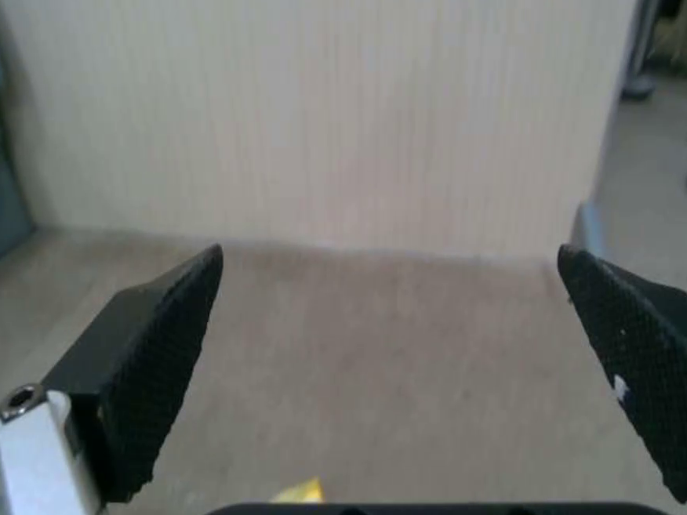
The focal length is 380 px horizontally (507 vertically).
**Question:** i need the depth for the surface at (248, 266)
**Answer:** Roughly 0.81 m from the viewpoint.

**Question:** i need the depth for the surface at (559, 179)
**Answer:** Roughly 0.72 m from the viewpoint.

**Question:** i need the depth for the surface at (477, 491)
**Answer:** Roughly 0.45 m from the viewpoint.

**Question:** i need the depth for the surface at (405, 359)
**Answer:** Roughly 0.60 m from the viewpoint.

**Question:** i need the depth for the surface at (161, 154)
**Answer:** Roughly 0.81 m from the viewpoint.

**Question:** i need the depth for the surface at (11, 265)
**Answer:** Roughly 0.82 m from the viewpoint.

